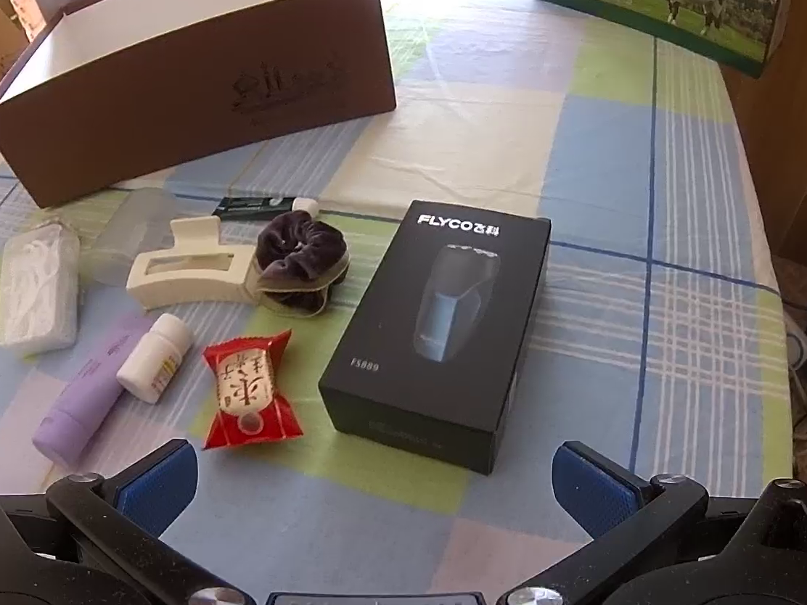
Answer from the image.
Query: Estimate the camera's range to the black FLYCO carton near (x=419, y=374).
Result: 23.0cm
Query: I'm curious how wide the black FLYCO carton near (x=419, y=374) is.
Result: 7.8cm
